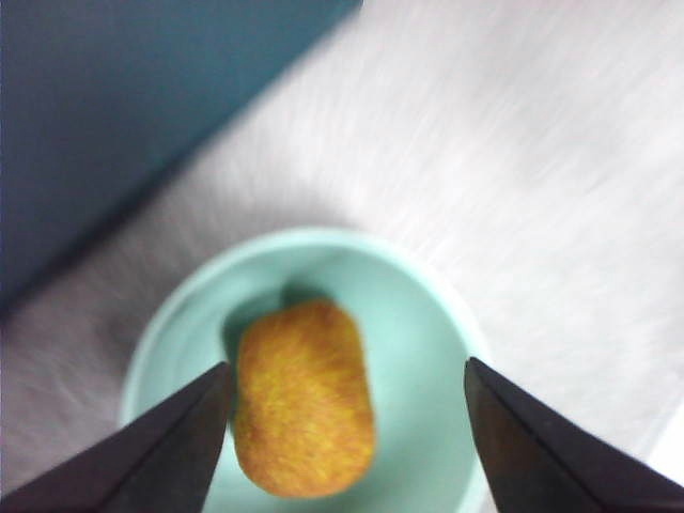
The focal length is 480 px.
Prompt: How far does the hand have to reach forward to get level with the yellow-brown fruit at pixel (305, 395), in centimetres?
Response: Close to 3.1 centimetres.

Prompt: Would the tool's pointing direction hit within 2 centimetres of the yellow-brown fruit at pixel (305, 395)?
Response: no

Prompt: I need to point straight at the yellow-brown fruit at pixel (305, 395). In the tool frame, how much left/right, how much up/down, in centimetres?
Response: Go 1.6 centimetres left and 2.9 centimetres down.

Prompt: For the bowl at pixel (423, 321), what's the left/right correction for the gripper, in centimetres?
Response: It comes to 2.7 centimetres right.

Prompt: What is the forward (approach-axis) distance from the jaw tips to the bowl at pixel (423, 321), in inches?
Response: Looks like 2.4 inches.

